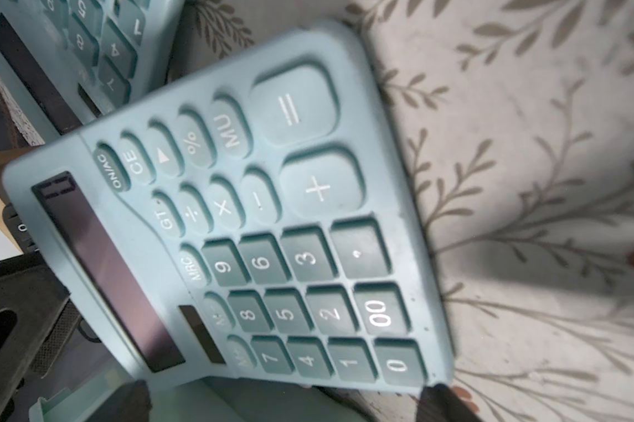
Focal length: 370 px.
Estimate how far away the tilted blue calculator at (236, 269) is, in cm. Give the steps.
Real size ≈ 11.6 cm
Endpoints: (173, 84), (274, 380)
Size in the image = √((274 - 173)² + (380 - 84)²) = 313 px
Depth = focal length · real size / size in the image = 370 · 11.6 / 313 = 13.7 cm
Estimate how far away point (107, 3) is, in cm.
14.0
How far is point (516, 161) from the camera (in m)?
0.08
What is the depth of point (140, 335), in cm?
16.3
